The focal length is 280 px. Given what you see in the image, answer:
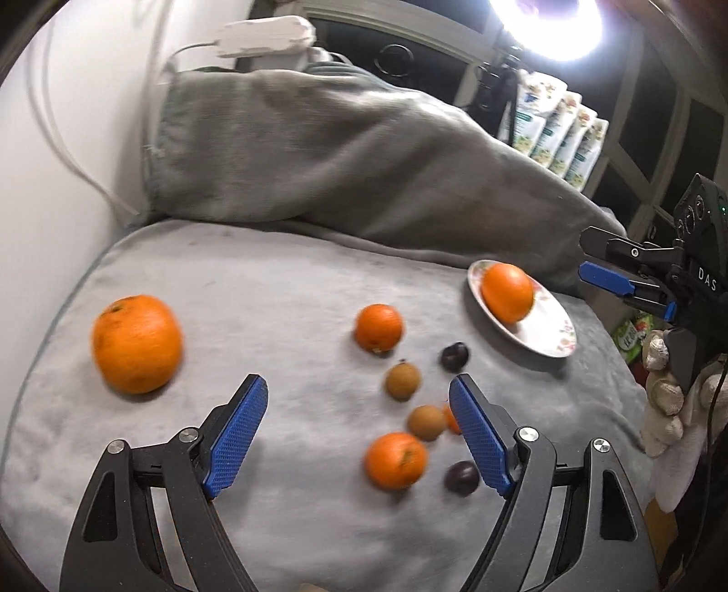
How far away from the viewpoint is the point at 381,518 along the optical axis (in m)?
0.13

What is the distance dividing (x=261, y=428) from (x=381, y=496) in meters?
0.09

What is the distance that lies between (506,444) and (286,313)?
0.21 metres

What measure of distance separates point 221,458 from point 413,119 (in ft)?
1.11

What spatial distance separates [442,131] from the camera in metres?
0.28

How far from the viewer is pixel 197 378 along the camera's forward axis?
0.561ft

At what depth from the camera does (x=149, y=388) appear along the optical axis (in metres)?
0.14

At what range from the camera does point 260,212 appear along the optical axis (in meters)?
0.31

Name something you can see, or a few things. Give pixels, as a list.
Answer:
- bright lamp [546, 22]

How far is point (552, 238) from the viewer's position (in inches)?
14.98

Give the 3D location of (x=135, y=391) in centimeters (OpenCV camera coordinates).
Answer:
(-14.8, 5.9, 13.5)

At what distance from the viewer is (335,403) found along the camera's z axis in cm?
19.2

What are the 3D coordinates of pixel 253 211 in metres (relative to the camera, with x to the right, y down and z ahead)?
(-0.128, -0.111, 0.309)

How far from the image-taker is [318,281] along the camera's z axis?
28.7 cm

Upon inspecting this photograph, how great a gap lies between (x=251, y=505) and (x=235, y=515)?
12 millimetres

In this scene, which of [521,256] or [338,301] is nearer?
[338,301]

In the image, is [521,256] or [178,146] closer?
[178,146]

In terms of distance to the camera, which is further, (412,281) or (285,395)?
(412,281)
